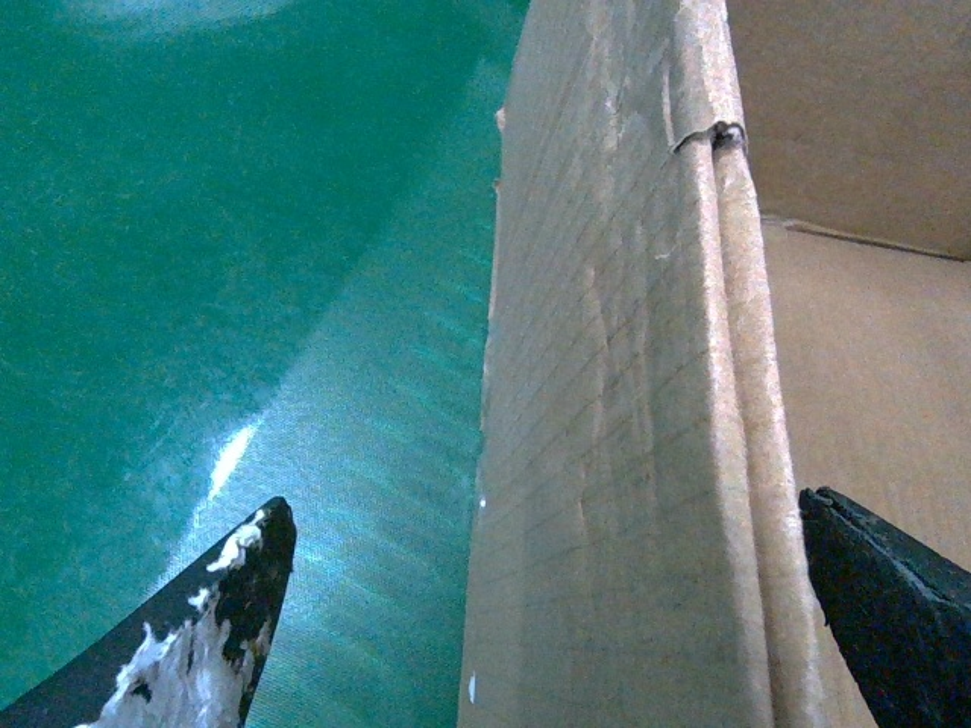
Query: Tell me the sideways offset of the green conveyor at (199,229) relative to the end effector. (Unit: m) A rough figure will do. Reply in plain English.
Result: Close to 0.15 metres to the left.
Query: How much more forward travel do the fingers need to be level with the green conveyor at (199,229) in m? A rough figure will do. Reply in plain English.
Result: Roughly 0.20 metres ahead of the tips.
